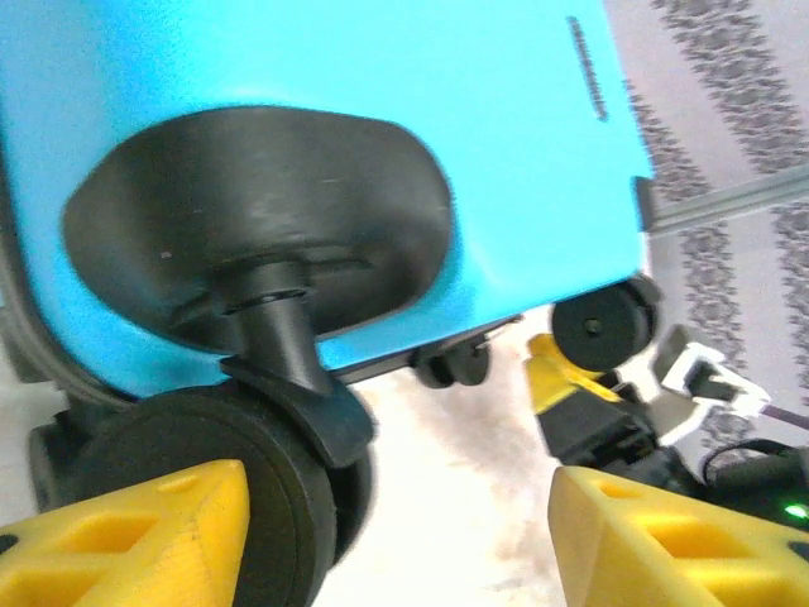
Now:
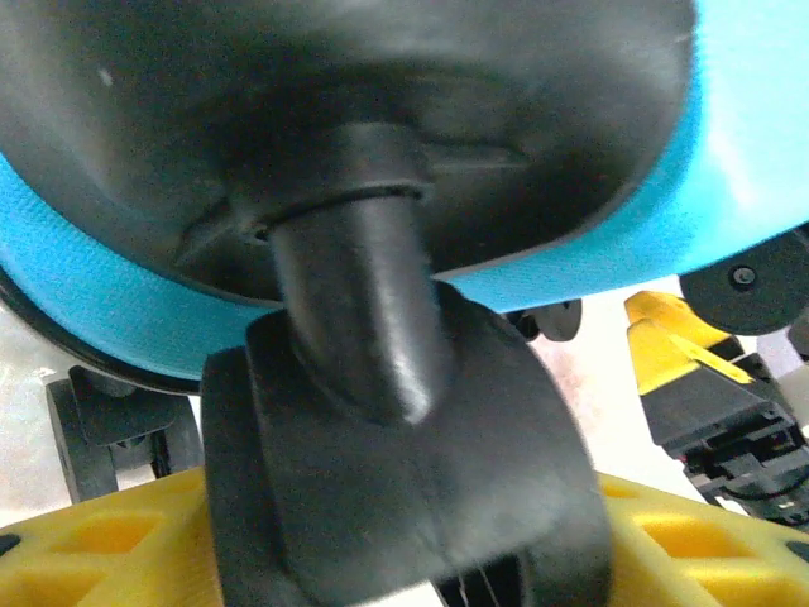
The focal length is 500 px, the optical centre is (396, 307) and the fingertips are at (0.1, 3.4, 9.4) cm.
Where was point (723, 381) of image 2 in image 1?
[596, 400]
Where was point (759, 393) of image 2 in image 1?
[623, 409]
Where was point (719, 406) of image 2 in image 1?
[595, 420]
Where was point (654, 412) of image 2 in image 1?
[548, 428]
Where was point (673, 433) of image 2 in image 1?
[565, 445]
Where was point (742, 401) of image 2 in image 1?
[610, 415]
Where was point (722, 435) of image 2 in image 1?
[600, 445]
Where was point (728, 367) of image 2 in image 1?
[601, 389]
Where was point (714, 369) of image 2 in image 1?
[590, 391]
